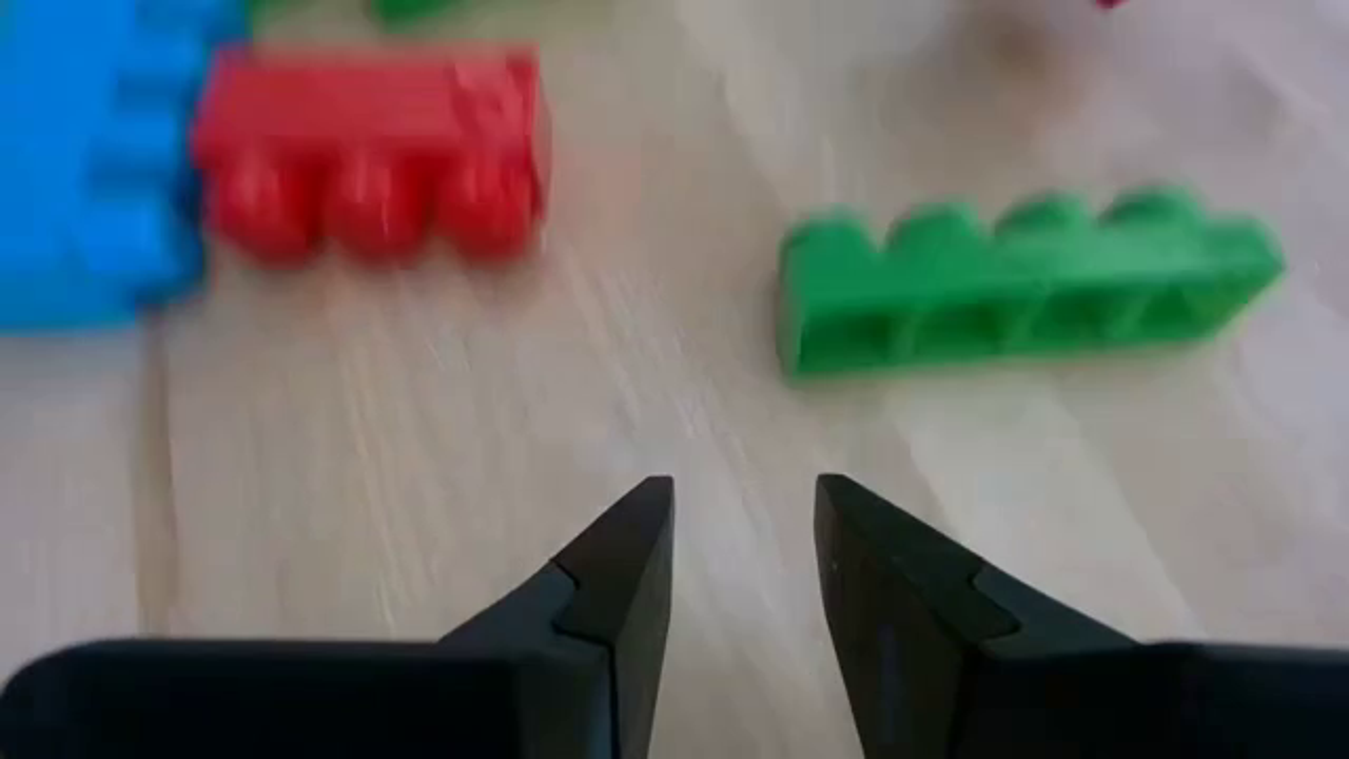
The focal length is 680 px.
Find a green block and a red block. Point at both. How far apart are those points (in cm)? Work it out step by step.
Green block: pixel (1057, 283), depth ≈ 17.2 cm
Red block: pixel (363, 148), depth ≈ 18.7 cm
Offset in the image plane ≈ 18.7 cm
Depth offset = 18.7 - 17.2 = 1.5 cm
Distance = √(offset in the image plane² + depth offset²) = √(18.7² + 1.5²) = 18.8 cm
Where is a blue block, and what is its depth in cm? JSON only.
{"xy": [106, 60], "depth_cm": 20.0}
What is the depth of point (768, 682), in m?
0.159
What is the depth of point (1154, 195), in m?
0.189
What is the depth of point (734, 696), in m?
0.158
